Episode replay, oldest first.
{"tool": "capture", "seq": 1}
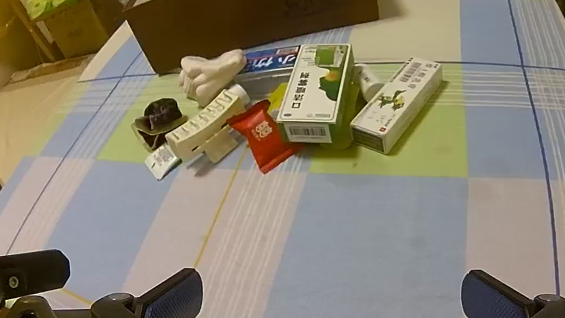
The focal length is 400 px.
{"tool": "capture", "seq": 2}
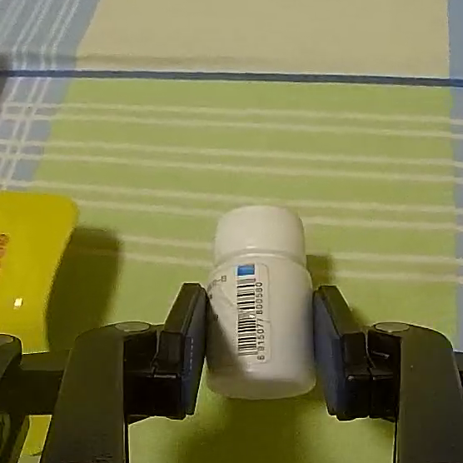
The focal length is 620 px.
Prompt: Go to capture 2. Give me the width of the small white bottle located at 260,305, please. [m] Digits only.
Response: 0.023

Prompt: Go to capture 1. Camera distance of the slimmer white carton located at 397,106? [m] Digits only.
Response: 0.376

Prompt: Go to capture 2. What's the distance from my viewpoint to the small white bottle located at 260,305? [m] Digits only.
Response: 0.130

